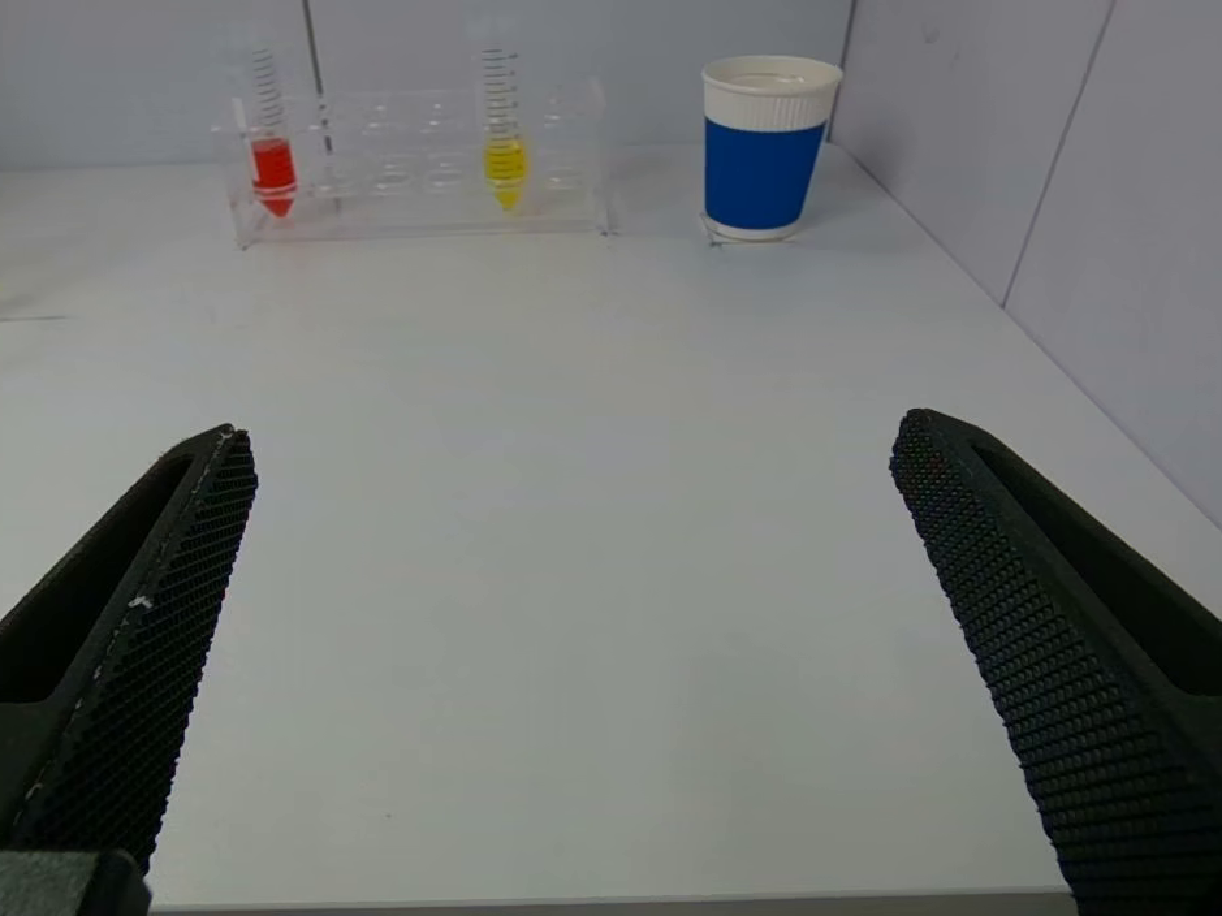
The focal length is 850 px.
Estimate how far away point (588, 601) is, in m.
0.290
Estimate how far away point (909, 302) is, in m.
0.450
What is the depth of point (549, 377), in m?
0.404
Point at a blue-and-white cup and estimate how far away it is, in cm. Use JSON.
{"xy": [771, 93], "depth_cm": 45.4}
